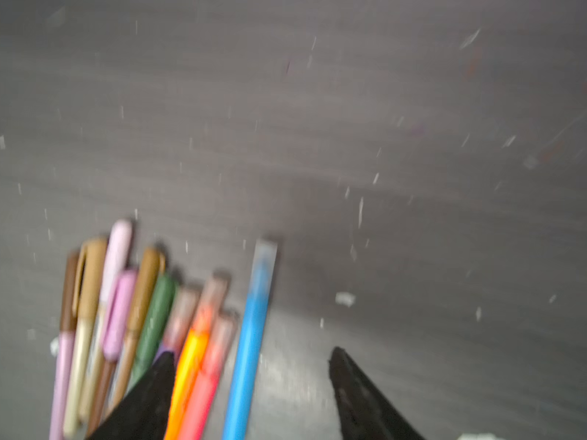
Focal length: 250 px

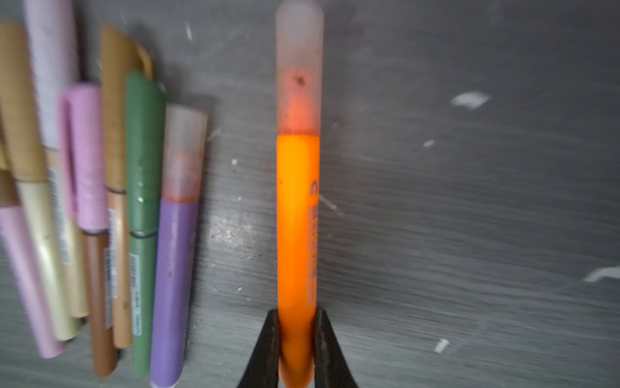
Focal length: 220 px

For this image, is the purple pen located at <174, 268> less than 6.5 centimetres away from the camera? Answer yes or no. no
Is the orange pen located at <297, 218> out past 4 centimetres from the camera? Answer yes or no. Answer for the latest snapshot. yes
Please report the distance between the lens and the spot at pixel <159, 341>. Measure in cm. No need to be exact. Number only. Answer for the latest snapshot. 11
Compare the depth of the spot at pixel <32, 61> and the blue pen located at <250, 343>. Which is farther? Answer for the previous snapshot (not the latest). spot at pixel <32, 61>
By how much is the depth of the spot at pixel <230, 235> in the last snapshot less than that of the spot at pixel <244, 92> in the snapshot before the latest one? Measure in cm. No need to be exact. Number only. 8
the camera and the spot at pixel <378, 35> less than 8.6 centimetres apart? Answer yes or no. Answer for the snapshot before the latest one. no
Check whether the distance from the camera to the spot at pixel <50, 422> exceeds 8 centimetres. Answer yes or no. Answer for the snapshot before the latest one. yes
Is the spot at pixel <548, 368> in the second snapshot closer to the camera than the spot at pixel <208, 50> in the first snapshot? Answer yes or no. yes
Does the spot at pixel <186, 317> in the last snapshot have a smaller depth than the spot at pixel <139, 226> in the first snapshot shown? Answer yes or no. yes
